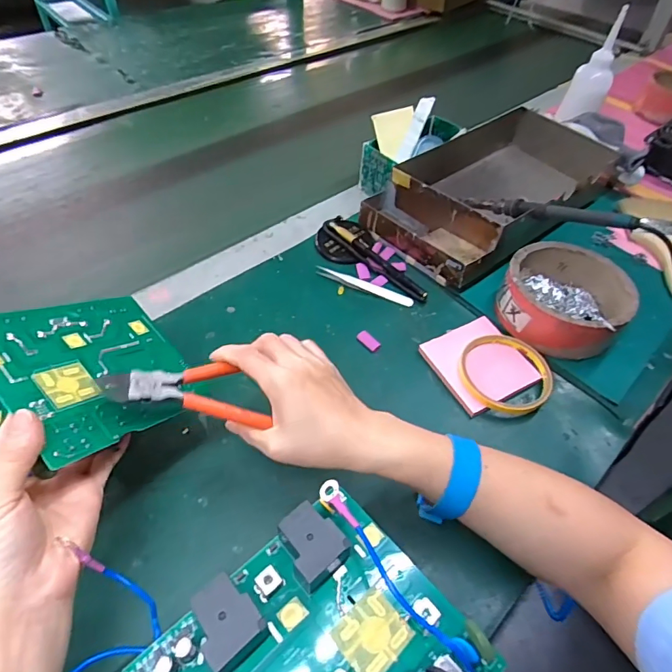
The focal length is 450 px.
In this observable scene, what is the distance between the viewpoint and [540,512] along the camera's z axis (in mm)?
292

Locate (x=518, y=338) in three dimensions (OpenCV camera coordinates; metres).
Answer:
(0.186, 0.002, 0.458)

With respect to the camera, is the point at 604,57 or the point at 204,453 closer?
the point at 204,453

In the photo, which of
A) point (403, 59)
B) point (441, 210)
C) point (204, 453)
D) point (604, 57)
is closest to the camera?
point (204, 453)

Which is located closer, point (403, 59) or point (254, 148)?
point (254, 148)

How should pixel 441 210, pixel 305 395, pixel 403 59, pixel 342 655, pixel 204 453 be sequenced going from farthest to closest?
pixel 403 59 > pixel 441 210 > pixel 204 453 > pixel 305 395 > pixel 342 655

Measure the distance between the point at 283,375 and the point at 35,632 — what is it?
0.600 feet

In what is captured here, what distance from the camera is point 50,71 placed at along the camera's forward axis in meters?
0.82

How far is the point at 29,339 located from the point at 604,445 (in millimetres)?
451

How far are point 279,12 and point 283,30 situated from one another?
0.05 meters

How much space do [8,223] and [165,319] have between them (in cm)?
27.7

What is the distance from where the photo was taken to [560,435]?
394 millimetres

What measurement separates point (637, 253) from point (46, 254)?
716 millimetres

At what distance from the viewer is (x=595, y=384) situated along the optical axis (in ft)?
1.42

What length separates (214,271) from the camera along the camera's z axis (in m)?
0.51

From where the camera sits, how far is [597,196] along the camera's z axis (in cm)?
61.6

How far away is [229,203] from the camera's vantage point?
0.61 metres

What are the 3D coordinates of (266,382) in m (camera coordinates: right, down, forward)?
(-0.046, 0.031, 0.298)

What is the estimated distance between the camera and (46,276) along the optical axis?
506 mm

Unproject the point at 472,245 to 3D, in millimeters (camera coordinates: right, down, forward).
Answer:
(153, -102, 502)

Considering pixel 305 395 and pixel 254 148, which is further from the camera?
pixel 254 148

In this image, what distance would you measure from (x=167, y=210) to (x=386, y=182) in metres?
0.29

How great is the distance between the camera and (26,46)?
2.945 ft
